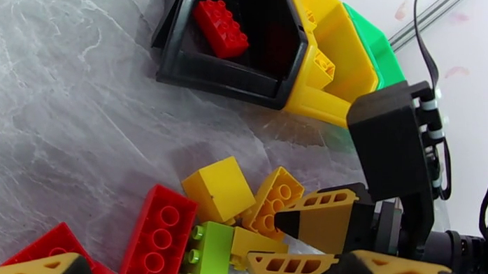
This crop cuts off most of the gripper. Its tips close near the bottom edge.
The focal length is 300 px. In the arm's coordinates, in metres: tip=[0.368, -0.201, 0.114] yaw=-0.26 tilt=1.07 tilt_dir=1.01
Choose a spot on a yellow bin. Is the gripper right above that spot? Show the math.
Yellow bin: at (317, 101)
Where the gripper would land: (150, 273)
Error right in the image ≈ 0.144 m
Error up in the image ≈ 0.157 m
Image right, in the arm's axes = (cos(yaw), sin(yaw)) = (cos(-0.26), sin(-0.26)) = (0.966, -0.257)
Image up, in the arm's axes = (-sin(yaw), cos(yaw)) = (0.257, 0.966)
Move = error right × image right + error up × image up = 0.144 × (0.966, -0.257) + 0.157 × (0.257, 0.966) = (0.179, 0.115) m
New position = tip + move = (0.368, -0.201) + (0.179, 0.115) = (0.547, -0.086) m
Length of the move = √(0.179² + 0.115²) = 0.213 m
Lined up (within 0.02 m)? 0.213 ≥ 0.02, so no
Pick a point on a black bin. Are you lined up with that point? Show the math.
Black bin: at (226, 80)
Where the gripper would land: (150, 273)
Error right in the image ≈ 0.044 m
Error up in the image ≈ 0.147 m
Image right, in the arm's axes = (cos(yaw), sin(yaw)) = (cos(-0.26), sin(-0.26)) = (0.966, -0.257)
Image up, in the arm's axes = (-sin(yaw), cos(yaw)) = (0.257, 0.966)
Move = error right × image right + error up × image up = 0.044 × (0.966, -0.257) + 0.147 × (0.257, 0.966) = (0.080, 0.131) m
New position = tip + move = (0.368, -0.201) + (0.080, 0.131) = (0.448, -0.070) m
Length of the move = √(0.080² + 0.131²) = 0.153 m
Lined up (within 0.02 m)? 0.153 ≥ 0.02, so no
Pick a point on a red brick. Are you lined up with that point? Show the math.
Red brick: at (221, 28)
Where the gripper would land: (150, 273)
Error right in the image ≈ 0.045 m
Error up in the image ≈ 0.221 m
Image right, in the arm's axes = (cos(yaw), sin(yaw)) = (cos(-0.26), sin(-0.26)) = (0.966, -0.257)
Image up, in the arm's axes = (-sin(yaw), cos(yaw)) = (0.257, 0.966)
Move = error right × image right + error up × image up = 0.045 × (0.966, -0.257) + 0.221 × (0.257, 0.966) = (0.100, 0.202) m
New position = tip + move = (0.368, -0.201) + (0.100, 0.202) = (0.468, 0.001) m
Length of the move = √(0.100² + 0.202²) = 0.225 m
Lined up (within 0.02 m)? 0.225 ≥ 0.02, so no
